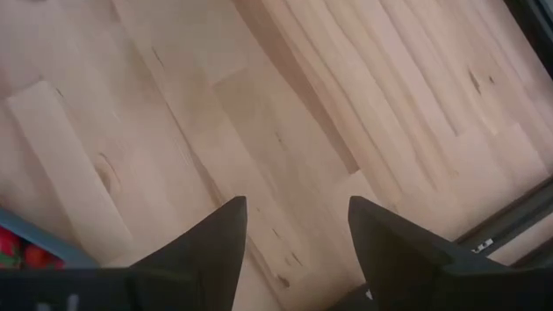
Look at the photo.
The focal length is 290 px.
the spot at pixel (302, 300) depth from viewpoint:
28.1 centimeters.
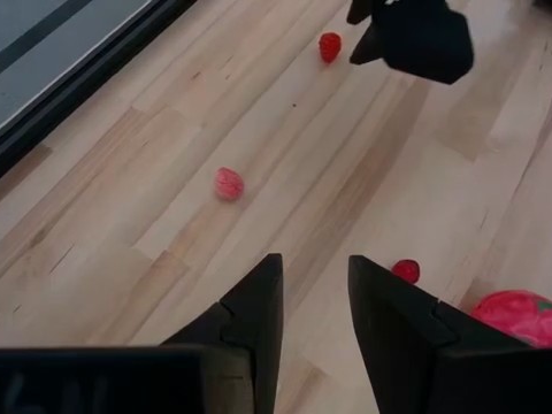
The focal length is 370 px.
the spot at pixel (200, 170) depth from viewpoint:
33.9 centimeters.
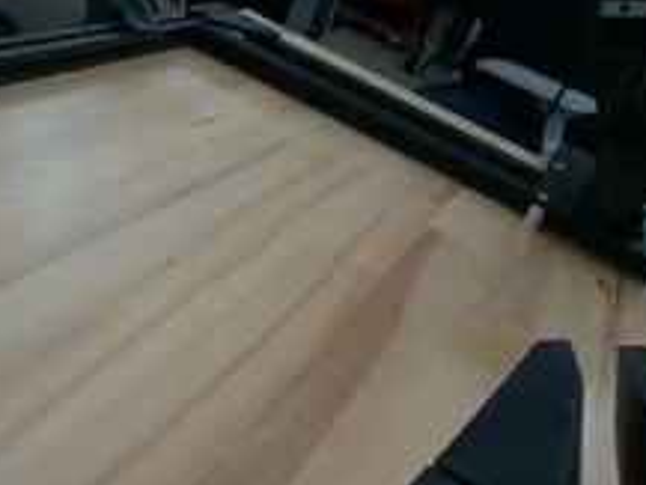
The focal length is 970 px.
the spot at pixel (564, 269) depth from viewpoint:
65.6 centimeters.
